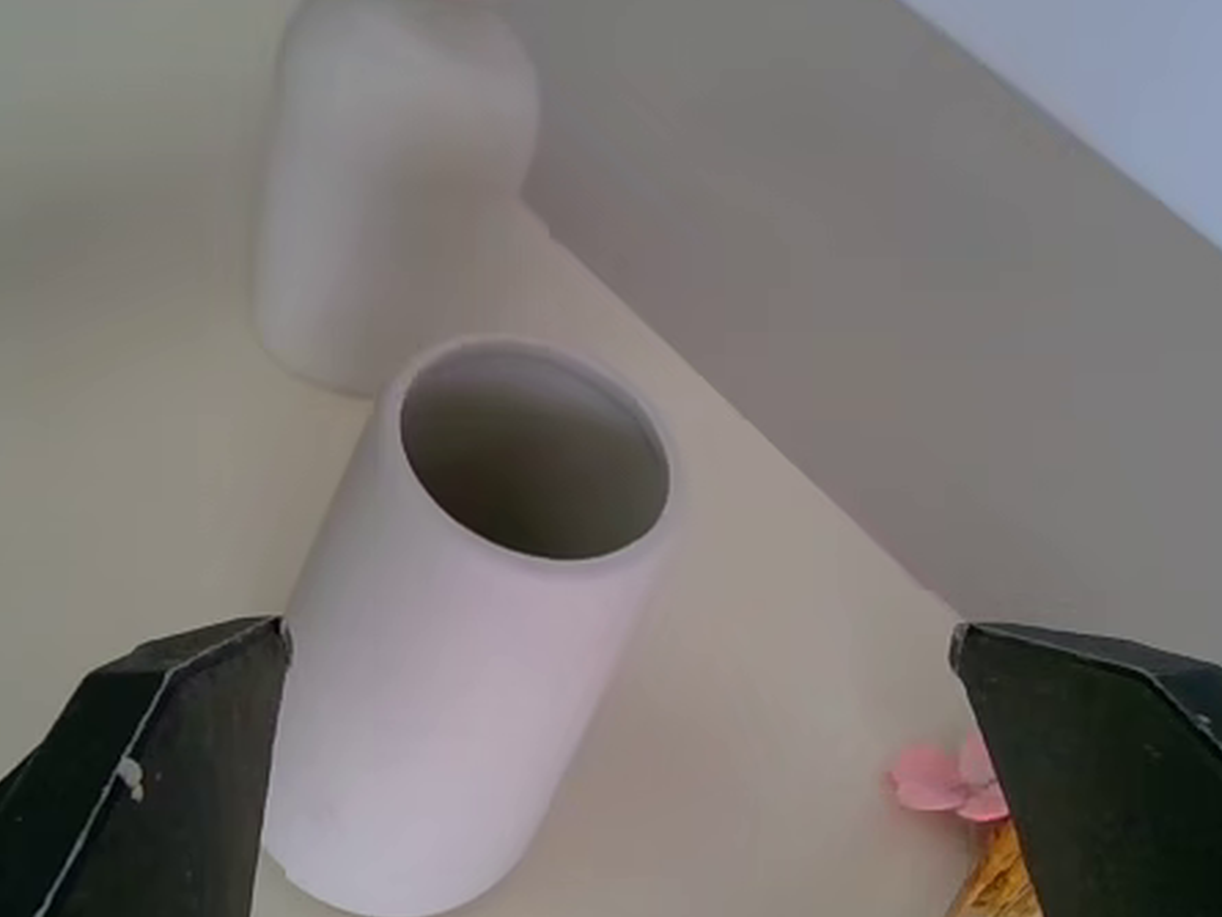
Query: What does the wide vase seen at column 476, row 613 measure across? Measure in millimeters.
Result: Something like 66 mm.
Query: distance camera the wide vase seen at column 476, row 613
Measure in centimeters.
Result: Approximately 19 cm.
